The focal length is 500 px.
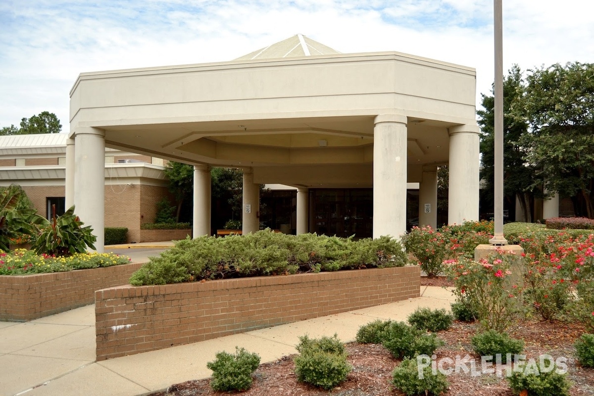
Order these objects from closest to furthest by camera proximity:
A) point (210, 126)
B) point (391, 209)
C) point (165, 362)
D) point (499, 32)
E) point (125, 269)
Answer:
point (165, 362), point (499, 32), point (125, 269), point (391, 209), point (210, 126)

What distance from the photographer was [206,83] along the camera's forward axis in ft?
49.7

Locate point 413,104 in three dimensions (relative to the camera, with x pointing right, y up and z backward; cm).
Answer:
(335, 269, -1441)

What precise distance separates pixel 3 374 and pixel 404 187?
10727mm

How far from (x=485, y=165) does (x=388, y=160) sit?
833 inches

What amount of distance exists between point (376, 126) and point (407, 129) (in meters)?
3.40

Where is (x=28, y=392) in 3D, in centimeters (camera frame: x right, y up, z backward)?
(-288, -208, -535)

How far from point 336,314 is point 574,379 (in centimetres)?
427

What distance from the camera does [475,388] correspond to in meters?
4.79

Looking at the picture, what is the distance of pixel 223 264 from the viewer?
7.88m

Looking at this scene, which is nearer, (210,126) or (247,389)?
(247,389)

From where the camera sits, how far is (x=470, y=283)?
6742 mm

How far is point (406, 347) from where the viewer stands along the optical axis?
18.3 ft

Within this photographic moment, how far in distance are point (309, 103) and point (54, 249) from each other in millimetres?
7747

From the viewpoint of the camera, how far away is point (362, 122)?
1545 centimetres

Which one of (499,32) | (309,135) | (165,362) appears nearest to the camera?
(165,362)

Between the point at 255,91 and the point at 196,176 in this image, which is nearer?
the point at 255,91

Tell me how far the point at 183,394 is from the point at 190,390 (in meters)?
0.11

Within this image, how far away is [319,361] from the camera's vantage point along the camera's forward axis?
500 centimetres

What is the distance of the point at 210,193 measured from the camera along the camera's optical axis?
88.0 ft

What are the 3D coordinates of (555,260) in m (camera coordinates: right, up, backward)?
(3.81, -0.92, -7.36)

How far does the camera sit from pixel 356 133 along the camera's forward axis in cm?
1797
